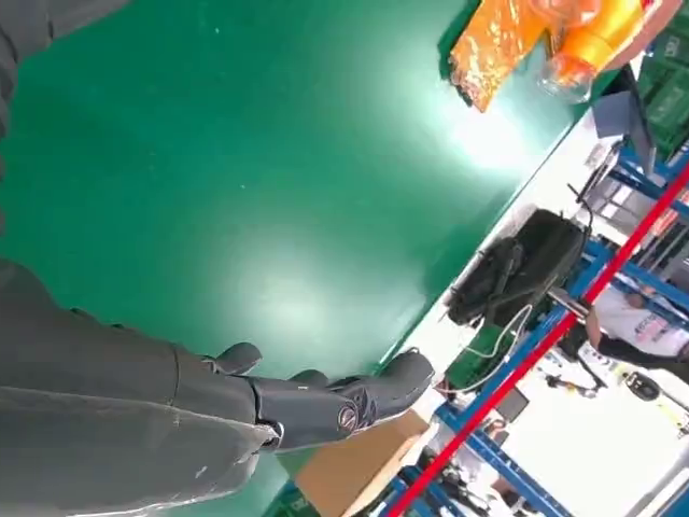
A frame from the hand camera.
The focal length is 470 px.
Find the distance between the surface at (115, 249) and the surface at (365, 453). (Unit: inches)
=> I get 26.9 in.
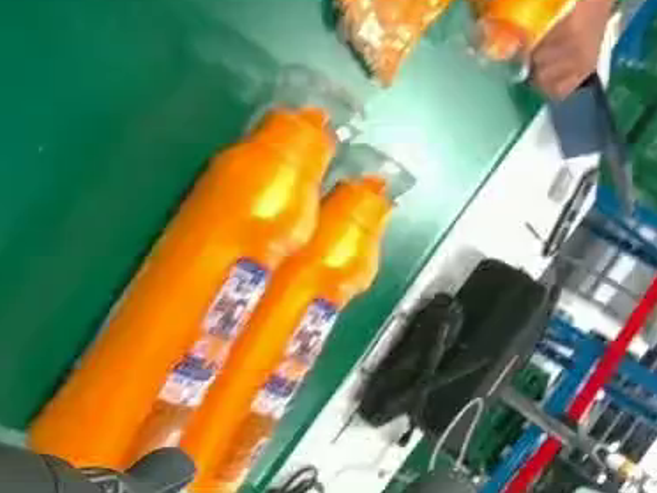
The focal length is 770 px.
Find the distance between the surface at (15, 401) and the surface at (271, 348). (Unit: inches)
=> I get 7.2 in.
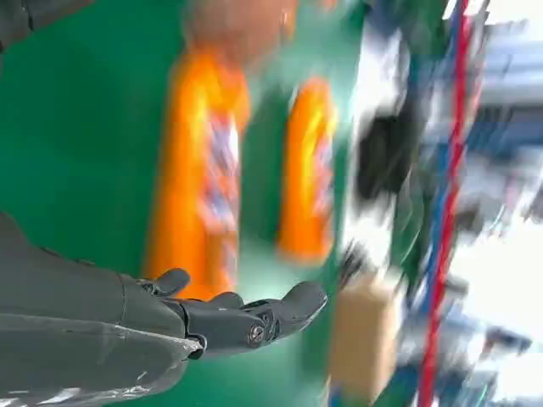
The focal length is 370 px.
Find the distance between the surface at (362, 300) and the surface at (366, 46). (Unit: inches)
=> I get 24.3 in.
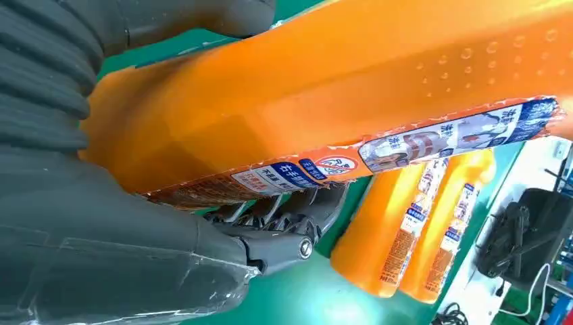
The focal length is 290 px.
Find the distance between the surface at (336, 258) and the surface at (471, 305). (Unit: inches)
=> I get 27.2 in.
